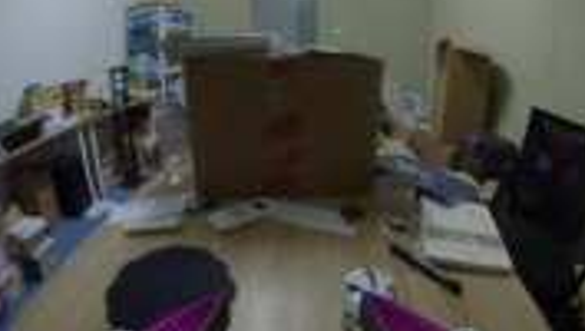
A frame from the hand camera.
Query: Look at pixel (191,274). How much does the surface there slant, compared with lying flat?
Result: ~1°.
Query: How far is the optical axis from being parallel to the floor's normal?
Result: ~70°.
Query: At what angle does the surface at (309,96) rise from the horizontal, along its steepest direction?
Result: ~88°.
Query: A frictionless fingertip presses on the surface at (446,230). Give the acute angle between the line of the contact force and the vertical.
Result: ~1°.
